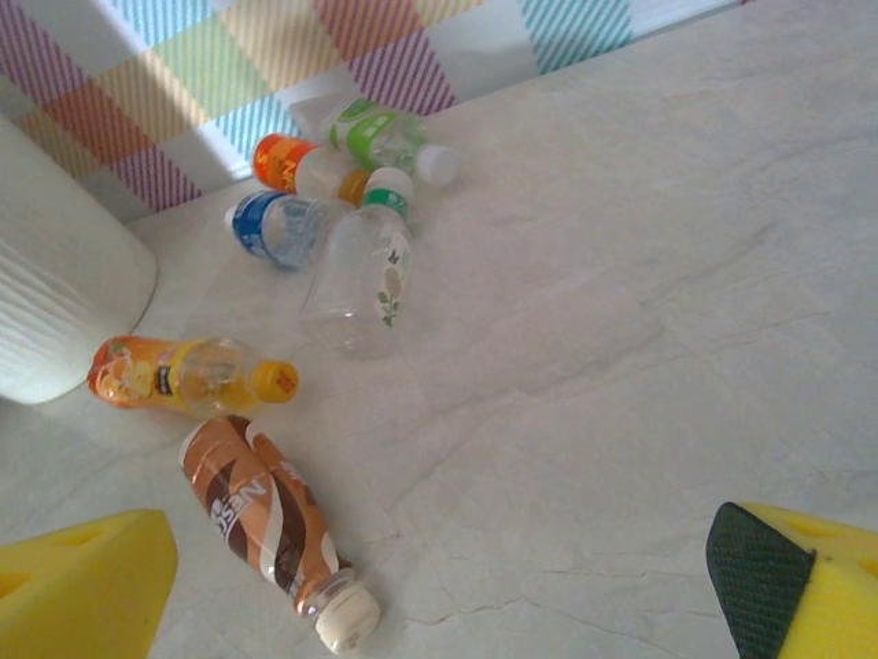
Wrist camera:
In a pixel editor, which arrow, left or right, would you hold to drag a marker placed on the orange-labelled bottle at (x=166, y=378) over to the green-labelled bottle at (x=368, y=133)?
=> right
In the camera image, with column numbers increasing leftward, does the blue-labelled bottle at (x=270, y=227) have a smaller or larger column number than the gripper?
=> larger
Trimming the picture strip by strip from its bottom, does the green-labelled bottle at (x=368, y=133) survive longer than the brown-labelled bottle at (x=264, y=512)?
=> yes
Using a camera frame where z increases straight out from the lens, is the z value of the brown-labelled bottle at (x=264, y=512) larger than that of the blue-labelled bottle at (x=270, y=227)?
=> no
Subtracting the camera distance of the green-labelled bottle at (x=368, y=133) from that of the brown-labelled bottle at (x=264, y=512), is the result positive or negative?
=> negative
If the camera rolled a half turn around its lens axis, which side of the image would the blue-labelled bottle at (x=270, y=227) be on, right or left?
=> right
